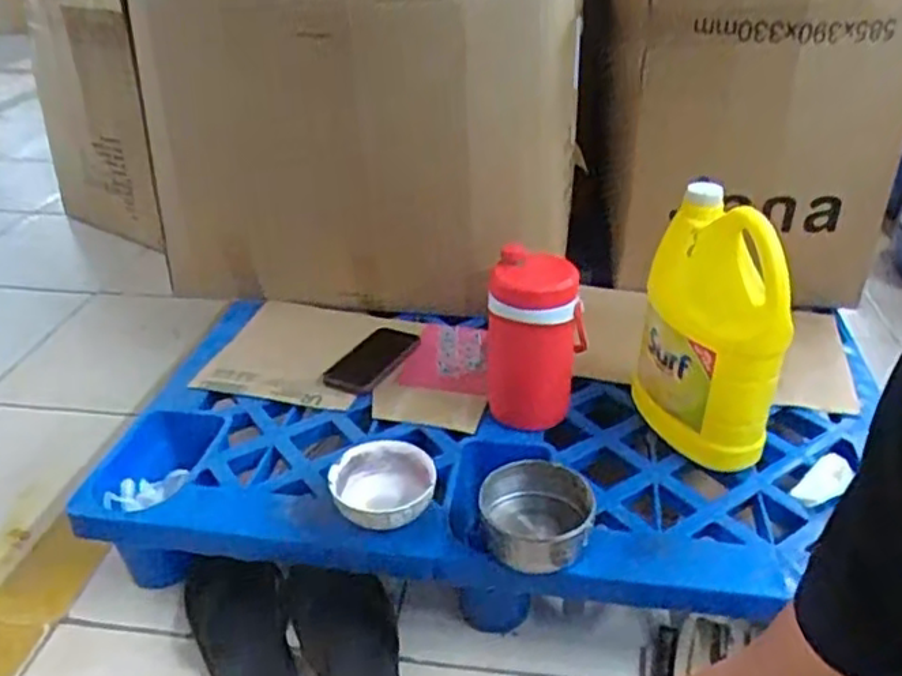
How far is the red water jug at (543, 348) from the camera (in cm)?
99.7
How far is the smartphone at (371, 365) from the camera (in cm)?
116.5
